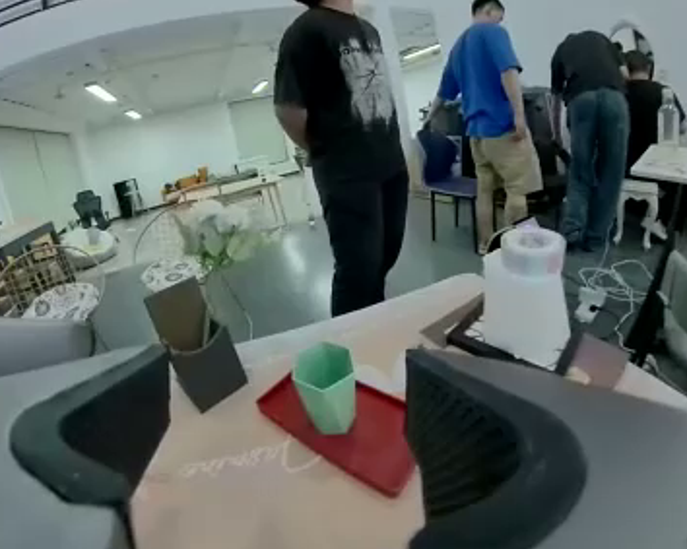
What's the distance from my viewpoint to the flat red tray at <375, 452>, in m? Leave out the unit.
0.31

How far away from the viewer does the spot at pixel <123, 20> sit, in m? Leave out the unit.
1.48

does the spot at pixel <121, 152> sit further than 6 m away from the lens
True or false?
false

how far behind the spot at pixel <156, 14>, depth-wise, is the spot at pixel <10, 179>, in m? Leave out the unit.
0.64

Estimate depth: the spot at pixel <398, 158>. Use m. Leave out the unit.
0.95

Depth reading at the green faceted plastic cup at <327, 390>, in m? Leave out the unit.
0.28

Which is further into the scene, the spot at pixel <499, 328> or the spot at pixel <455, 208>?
spot at pixel <455, 208>

